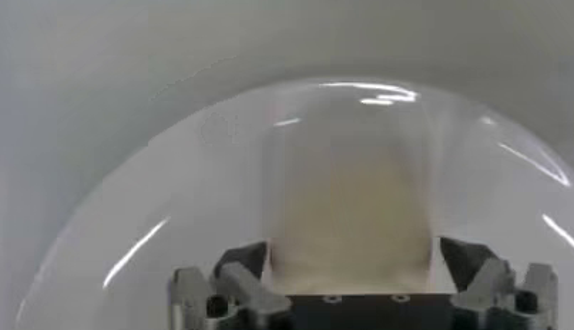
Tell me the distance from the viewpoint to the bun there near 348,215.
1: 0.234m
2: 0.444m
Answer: 1
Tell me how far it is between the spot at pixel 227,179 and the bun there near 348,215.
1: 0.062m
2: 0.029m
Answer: 1
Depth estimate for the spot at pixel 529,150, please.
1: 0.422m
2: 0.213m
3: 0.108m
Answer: 2
